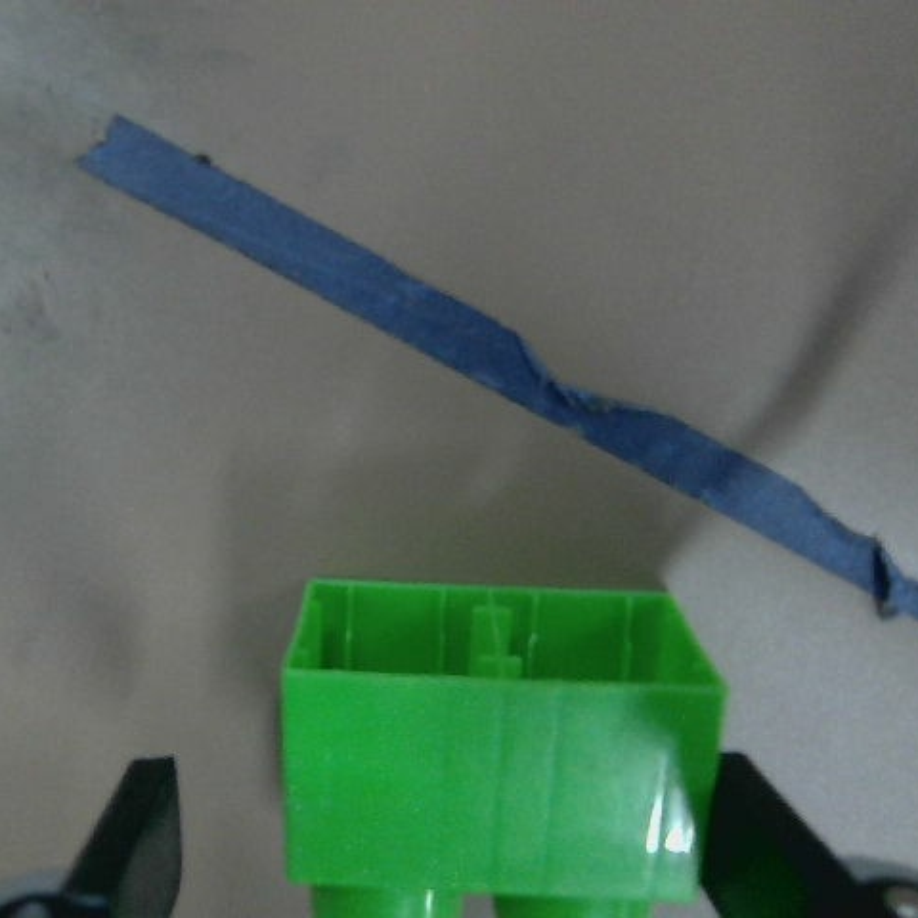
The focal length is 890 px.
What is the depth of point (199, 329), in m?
0.15
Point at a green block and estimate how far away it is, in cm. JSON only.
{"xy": [509, 744], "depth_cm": 12.7}
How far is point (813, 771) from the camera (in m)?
0.16
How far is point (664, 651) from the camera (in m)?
0.15
